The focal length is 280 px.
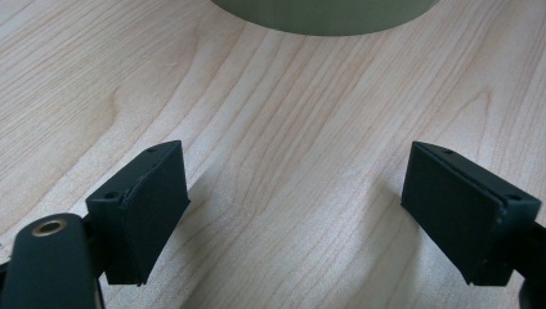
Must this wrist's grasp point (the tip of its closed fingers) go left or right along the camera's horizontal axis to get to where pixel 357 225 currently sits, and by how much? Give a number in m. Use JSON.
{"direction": "right", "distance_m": 0.020}

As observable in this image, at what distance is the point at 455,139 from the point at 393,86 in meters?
0.034

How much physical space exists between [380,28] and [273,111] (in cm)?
7.2

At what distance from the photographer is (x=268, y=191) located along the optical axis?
103mm

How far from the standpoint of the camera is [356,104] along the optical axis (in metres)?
0.120

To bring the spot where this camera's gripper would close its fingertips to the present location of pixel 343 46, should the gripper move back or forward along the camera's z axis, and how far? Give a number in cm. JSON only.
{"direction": "forward", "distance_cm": 2.2}

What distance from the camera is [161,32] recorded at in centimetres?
14.0

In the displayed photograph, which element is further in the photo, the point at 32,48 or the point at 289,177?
the point at 32,48

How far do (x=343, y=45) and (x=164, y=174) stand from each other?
105 mm

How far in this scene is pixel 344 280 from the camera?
90 mm

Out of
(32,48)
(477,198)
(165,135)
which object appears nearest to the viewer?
(477,198)

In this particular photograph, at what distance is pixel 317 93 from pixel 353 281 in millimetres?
76

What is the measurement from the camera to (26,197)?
0.102 metres

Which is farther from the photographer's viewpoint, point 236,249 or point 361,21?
point 361,21

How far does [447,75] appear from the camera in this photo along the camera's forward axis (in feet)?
0.419

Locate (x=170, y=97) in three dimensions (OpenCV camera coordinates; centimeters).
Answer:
(-4.5, -2.5, 12.2)

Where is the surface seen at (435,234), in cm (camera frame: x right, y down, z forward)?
(4.5, 2.2, 7.8)

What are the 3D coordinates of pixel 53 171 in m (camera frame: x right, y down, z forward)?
(-0.084, 0.007, 0.106)

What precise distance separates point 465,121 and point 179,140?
4.49 inches

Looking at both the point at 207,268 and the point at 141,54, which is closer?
the point at 207,268

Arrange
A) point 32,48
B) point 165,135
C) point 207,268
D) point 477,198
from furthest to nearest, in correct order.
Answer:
point 32,48, point 165,135, point 207,268, point 477,198

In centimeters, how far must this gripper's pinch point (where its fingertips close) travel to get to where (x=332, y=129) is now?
2.3

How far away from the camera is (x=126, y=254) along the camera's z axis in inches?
2.49

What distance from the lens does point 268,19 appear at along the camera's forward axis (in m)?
0.137

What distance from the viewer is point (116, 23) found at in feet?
0.469

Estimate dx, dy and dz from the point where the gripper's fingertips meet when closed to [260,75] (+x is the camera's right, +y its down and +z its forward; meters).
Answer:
(-0.015, -0.044, 0.014)
